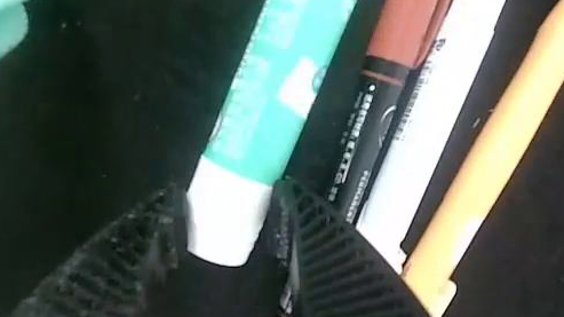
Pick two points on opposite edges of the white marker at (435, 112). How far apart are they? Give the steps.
Actual span ≈ 1.3 cm
Endpoints: (408, 102), (456, 120)
Apparent span = √((456 - 408)² + (120 - 102)²) = 51 px
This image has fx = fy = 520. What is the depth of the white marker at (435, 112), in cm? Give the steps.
Distance = focal length · actual span / apparent span = 520 · 1.3 / 51 = 13.3 cm
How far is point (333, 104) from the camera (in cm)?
13.2
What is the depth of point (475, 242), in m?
0.14
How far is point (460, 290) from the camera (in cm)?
14.4
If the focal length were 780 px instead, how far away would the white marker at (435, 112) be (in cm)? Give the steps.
Distance = focal length · actual span / apparent span = 780 · 1.3 / 51 = 19.9 cm
